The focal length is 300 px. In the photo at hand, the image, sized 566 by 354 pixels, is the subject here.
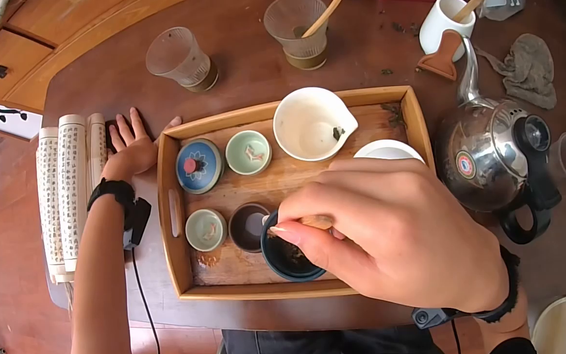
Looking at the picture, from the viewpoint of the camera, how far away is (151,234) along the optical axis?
45.1 cm

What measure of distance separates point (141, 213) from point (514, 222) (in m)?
0.50

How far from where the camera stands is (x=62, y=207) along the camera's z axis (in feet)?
1.27

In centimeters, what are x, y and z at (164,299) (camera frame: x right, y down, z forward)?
(-19.5, 19.7, 43.2)

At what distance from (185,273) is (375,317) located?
0.31 m

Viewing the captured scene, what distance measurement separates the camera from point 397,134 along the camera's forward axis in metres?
0.37

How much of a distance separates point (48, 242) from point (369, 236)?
1.723ft

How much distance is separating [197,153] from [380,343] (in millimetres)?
406

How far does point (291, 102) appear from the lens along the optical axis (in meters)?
0.32

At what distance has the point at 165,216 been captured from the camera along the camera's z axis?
0.39 m

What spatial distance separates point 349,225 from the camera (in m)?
0.13

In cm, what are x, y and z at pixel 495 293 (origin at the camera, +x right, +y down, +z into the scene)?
(13.7, 6.5, 14.3)

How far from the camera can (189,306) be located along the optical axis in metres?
0.42

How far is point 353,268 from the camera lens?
150 mm

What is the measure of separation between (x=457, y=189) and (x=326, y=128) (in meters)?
0.18

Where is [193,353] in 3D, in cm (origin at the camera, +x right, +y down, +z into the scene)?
(-36.9, 71.6, 103.4)

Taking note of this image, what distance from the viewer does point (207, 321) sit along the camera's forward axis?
412mm

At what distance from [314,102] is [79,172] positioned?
389mm
